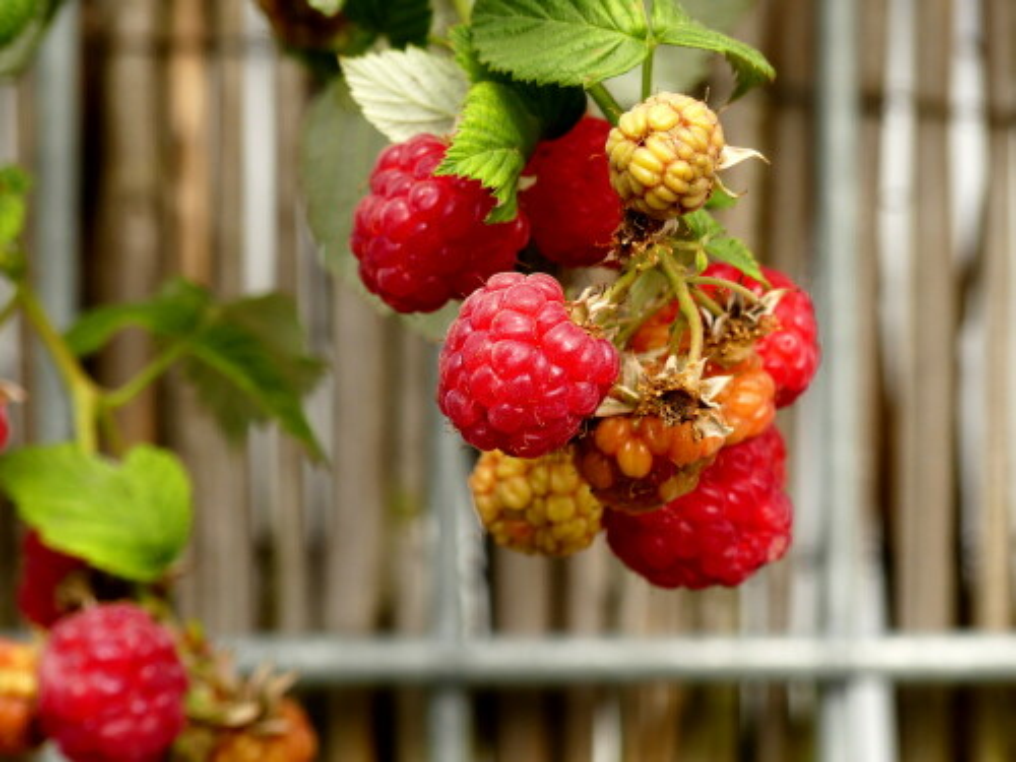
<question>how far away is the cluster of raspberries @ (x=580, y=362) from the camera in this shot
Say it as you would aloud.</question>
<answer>two hundred thirty-three millimetres</answer>
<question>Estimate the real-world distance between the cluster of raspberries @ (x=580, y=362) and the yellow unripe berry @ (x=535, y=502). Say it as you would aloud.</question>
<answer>thirty-four millimetres</answer>
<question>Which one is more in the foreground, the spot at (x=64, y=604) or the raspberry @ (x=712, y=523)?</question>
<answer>the raspberry @ (x=712, y=523)</answer>
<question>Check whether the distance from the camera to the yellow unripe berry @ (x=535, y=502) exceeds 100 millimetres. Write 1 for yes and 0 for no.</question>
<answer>1</answer>
